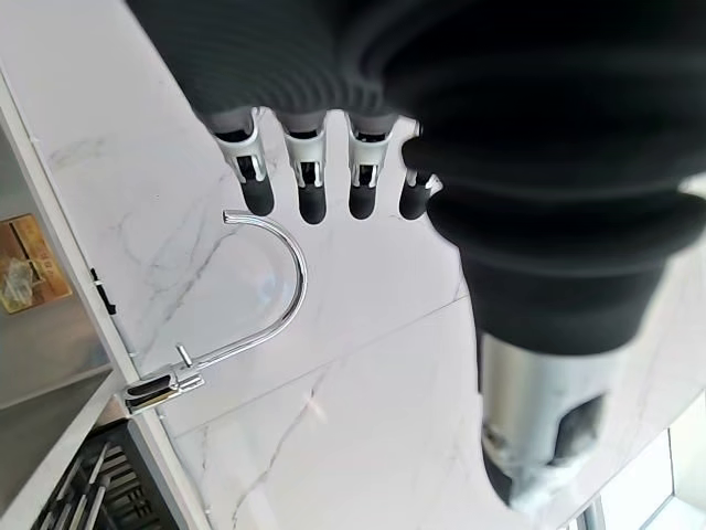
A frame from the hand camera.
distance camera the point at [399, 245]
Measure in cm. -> 78.5 centimeters
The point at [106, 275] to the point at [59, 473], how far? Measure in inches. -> 15.7 inches
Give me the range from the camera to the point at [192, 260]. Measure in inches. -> 24.3 inches
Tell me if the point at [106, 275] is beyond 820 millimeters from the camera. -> nope
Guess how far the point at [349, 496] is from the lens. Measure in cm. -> 77.2 centimeters
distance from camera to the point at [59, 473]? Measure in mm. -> 256 millimeters
